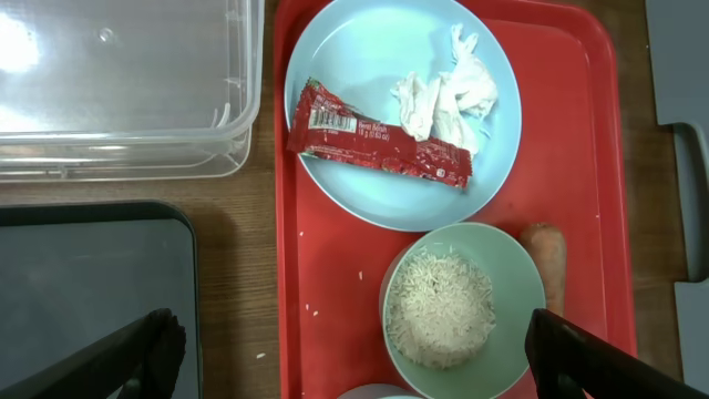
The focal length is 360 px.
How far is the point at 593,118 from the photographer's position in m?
0.327

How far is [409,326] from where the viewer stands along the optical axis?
0.256 m

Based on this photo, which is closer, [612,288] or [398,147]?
[398,147]

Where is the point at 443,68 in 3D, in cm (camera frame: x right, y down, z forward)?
(7.1, -10.7, 28.8)

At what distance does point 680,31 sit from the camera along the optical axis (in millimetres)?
325

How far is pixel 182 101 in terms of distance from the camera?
9.70 inches

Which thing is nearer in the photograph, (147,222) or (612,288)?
(147,222)

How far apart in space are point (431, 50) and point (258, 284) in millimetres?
223

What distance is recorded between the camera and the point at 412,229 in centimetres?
25.9

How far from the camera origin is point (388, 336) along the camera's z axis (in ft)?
0.804

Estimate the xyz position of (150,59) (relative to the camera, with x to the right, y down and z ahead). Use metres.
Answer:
(-0.140, -0.097, 0.244)

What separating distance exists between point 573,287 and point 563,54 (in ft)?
0.686

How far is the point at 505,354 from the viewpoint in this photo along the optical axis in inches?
10.13

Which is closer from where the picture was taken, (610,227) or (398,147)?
(398,147)

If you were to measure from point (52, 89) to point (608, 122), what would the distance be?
1.419 feet

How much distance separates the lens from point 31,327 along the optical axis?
0.218 m

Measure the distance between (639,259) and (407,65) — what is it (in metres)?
0.282

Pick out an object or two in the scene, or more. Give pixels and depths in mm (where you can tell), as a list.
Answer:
- carrot (545, 261): 270 mm
- red snack wrapper (377, 137): 246 mm
- pale blue plate (366, 188): 266 mm
- clear tub (112, 101)
- black tub (90, 278): 227 mm
- rice (442, 308): 262 mm
